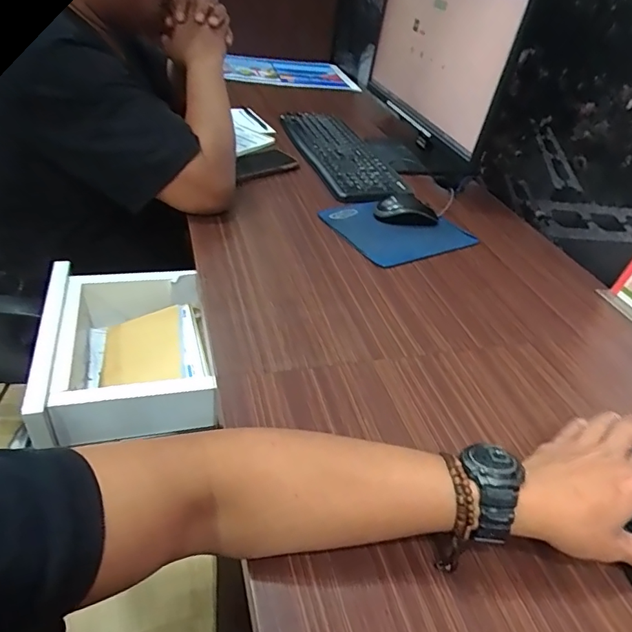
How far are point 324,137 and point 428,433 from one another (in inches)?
29.23

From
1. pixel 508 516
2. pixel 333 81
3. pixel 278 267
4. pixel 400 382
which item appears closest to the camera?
pixel 508 516

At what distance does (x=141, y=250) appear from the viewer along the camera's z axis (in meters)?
0.917

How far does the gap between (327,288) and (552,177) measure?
0.517 metres

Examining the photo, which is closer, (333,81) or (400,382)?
(400,382)

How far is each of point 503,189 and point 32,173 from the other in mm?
875

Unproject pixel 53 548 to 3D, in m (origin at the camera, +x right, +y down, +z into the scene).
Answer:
(-0.134, 0.118, 0.242)

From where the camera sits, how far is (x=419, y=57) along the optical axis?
3.239ft

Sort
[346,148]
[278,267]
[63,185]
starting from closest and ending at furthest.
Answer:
[278,267] → [63,185] → [346,148]

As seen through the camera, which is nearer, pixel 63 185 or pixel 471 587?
pixel 471 587

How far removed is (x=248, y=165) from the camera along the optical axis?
35.23 inches

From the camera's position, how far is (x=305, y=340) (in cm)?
53.1

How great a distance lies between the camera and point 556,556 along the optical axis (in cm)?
37.8

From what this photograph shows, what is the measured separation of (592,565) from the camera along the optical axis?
0.377 m

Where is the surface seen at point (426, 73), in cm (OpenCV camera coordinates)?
(23.2, -51.2, 100.1)

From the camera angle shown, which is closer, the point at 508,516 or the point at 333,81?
the point at 508,516

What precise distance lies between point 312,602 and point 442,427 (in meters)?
0.235

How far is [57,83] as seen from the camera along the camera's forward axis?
0.679m

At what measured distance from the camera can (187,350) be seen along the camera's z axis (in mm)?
630

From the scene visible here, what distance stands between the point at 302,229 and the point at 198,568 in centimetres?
81.1

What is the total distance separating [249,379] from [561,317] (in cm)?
45.6

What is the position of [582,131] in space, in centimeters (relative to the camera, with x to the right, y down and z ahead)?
(43.5, -30.1, 77.4)

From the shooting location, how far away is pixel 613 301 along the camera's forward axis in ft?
2.305
